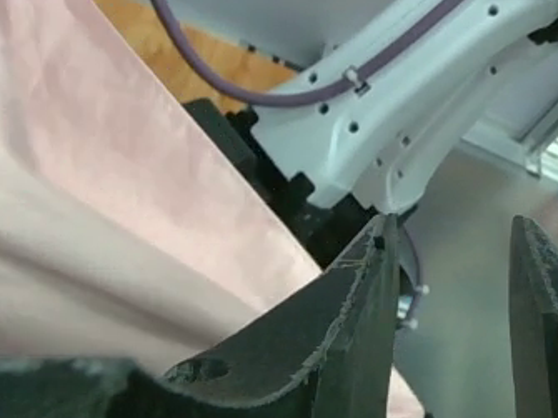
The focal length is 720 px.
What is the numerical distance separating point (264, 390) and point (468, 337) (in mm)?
670

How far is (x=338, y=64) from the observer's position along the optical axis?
0.380 meters

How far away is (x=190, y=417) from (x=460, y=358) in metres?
0.682

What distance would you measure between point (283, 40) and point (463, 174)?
0.883 feet

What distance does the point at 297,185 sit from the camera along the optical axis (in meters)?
0.381

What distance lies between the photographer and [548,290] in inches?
3.88

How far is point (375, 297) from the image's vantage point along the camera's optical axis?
0.344 ft

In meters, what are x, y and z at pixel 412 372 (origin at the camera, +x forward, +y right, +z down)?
(0.660, 0.122, 0.149)

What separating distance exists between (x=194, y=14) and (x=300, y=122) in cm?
52.3

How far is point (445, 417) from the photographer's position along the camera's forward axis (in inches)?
25.49

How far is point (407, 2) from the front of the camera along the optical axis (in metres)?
0.371

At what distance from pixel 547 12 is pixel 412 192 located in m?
0.208

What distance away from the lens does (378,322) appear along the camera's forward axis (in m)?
0.108

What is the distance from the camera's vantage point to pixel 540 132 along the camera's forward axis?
2.878 ft

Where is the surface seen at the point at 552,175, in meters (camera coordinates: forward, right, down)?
(0.891, 0.353, -0.041)

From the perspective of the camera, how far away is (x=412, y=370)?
0.662 meters

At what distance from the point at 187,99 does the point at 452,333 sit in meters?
0.348

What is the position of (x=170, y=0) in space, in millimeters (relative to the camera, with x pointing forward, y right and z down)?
(861, -120, -239)
